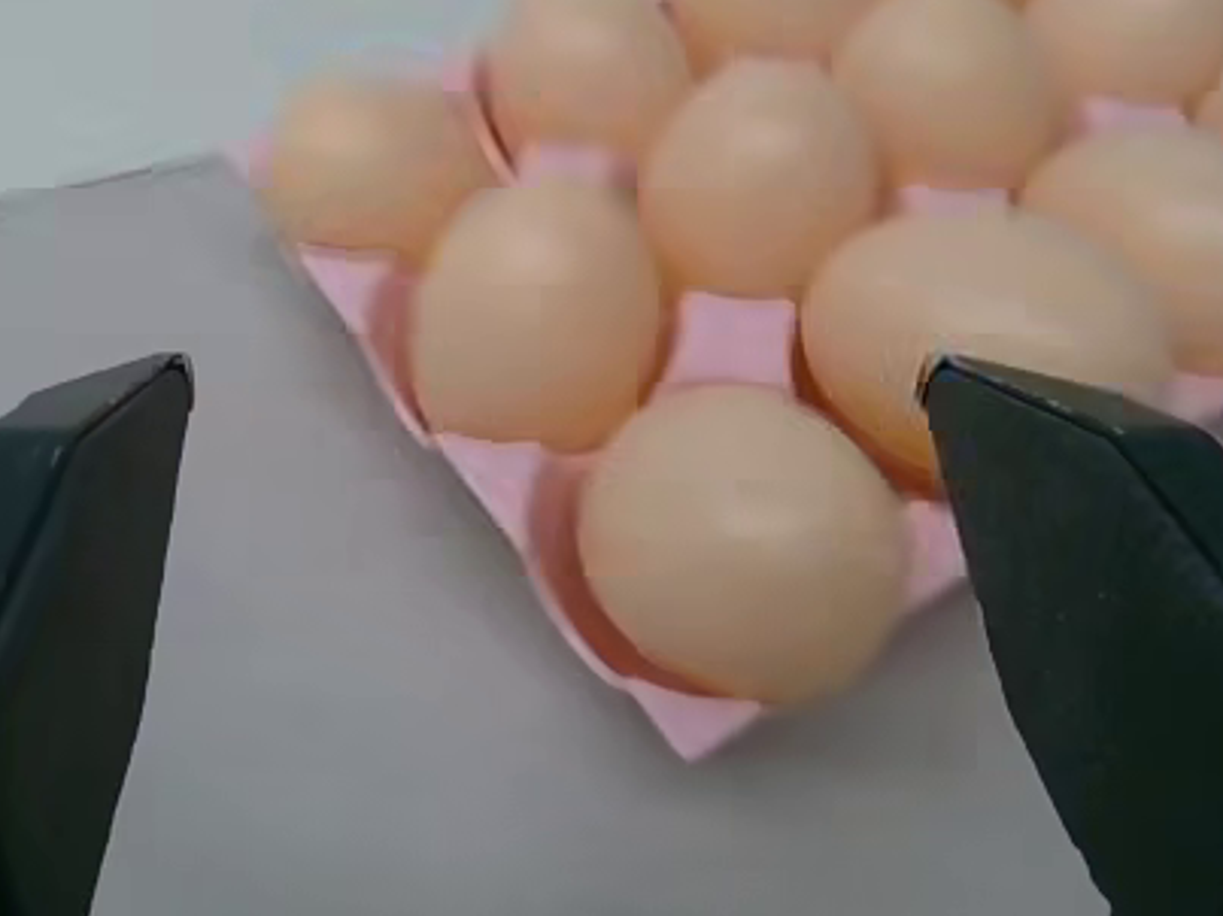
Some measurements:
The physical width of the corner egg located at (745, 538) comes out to 1.7 inches.
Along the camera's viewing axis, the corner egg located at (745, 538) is 5.9 inches out.
